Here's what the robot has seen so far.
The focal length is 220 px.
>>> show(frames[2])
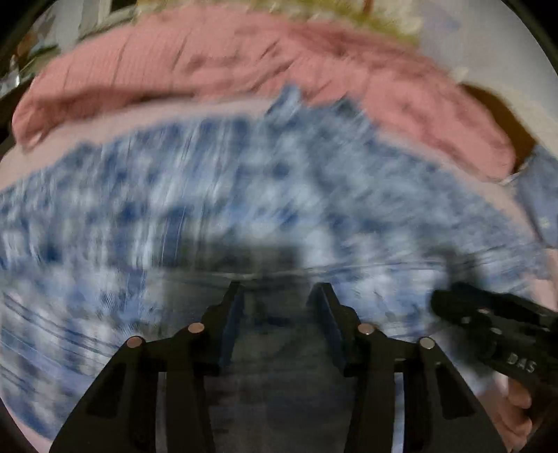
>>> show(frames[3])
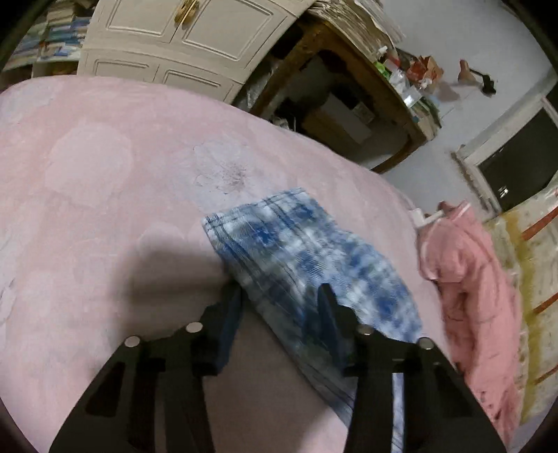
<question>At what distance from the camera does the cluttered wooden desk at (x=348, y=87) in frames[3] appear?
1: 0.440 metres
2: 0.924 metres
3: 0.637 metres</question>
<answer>2</answer>
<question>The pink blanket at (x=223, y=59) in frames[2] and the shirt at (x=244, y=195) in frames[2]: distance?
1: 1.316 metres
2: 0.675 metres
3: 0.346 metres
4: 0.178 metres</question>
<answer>3</answer>
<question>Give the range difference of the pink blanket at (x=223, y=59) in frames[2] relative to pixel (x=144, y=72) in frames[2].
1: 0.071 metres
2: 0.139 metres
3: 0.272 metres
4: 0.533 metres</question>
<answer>1</answer>
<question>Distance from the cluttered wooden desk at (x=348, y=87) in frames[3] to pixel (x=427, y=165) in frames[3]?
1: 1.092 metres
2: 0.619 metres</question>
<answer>2</answer>
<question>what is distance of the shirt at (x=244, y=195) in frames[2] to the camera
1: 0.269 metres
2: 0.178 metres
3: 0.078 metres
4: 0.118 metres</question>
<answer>2</answer>
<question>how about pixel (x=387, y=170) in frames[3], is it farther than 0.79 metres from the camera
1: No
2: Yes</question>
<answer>2</answer>
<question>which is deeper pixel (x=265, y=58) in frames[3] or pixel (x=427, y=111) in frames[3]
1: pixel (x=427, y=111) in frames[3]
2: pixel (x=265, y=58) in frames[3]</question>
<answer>1</answer>
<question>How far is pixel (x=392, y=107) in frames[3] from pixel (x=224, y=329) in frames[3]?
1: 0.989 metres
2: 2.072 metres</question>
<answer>1</answer>
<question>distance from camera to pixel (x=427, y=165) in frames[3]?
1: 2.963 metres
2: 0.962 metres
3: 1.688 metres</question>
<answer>2</answer>
